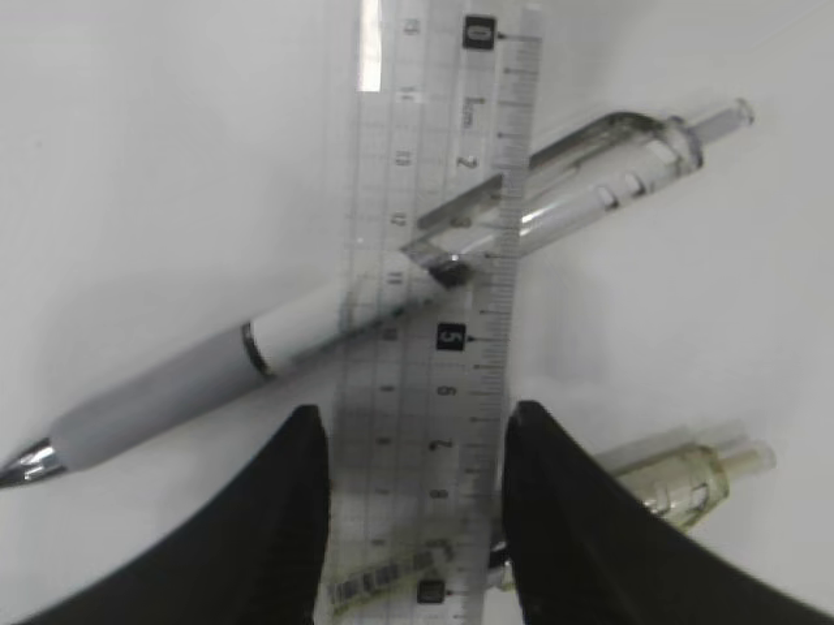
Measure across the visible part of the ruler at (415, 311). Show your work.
Physical span: about 3.0 cm
Opposite edges: (346, 307), (510, 318)
Apparent span = sqrt((510 - 346)^2 + (318 - 307)^2) = 164 px
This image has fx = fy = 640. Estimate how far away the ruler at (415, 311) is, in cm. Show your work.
Distance = focal length * physical span / apparent span = 640 * 3.0 / 164 = 11.7 cm
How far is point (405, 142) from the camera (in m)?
0.114
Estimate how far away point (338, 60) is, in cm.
11.1
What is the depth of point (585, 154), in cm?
11.0
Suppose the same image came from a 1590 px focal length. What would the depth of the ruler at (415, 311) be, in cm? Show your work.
Distance = focal length * physical span / apparent span = 1590 * 3.0 / 164 = 29.1 cm
